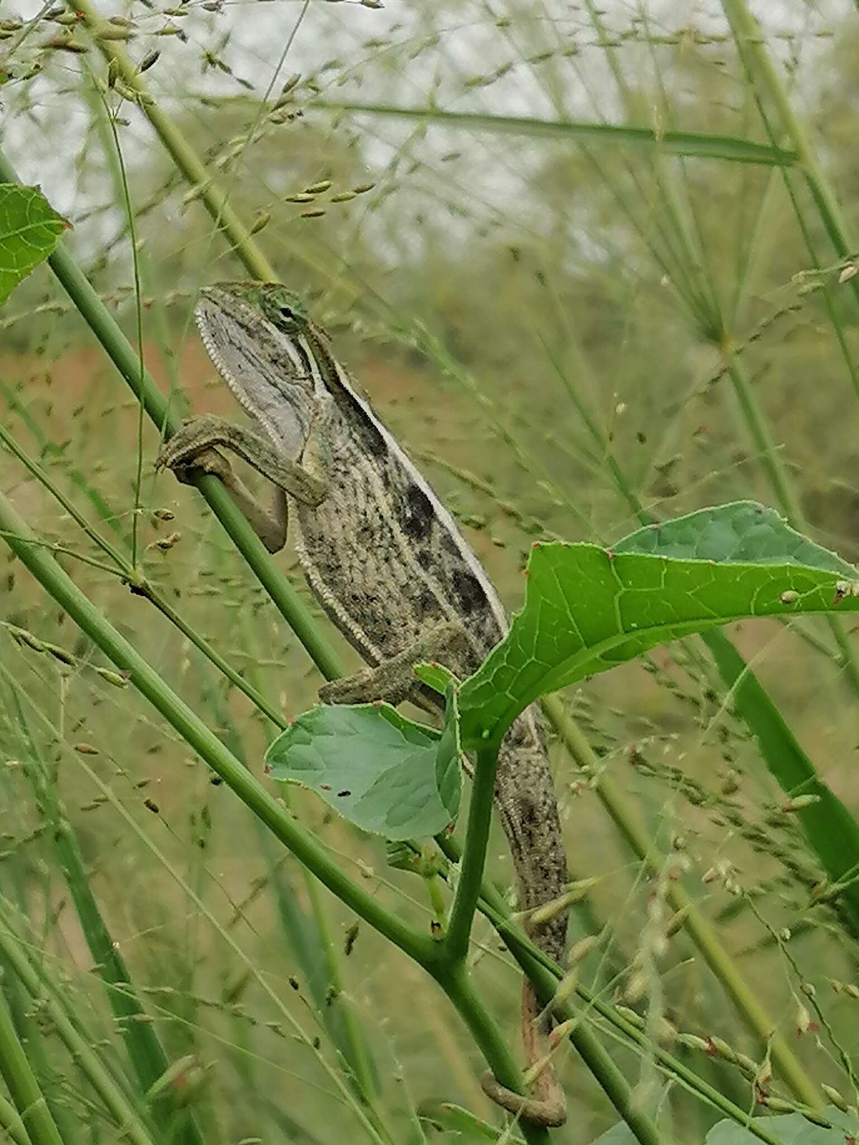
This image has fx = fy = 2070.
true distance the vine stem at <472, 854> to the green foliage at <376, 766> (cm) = 2.7
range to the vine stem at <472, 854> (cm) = 34.5
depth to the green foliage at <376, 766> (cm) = 36.2
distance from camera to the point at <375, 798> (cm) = 35.9
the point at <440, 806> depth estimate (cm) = 35.2
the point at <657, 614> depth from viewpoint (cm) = 34.5
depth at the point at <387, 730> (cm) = 36.7
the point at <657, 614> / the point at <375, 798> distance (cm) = 5.9
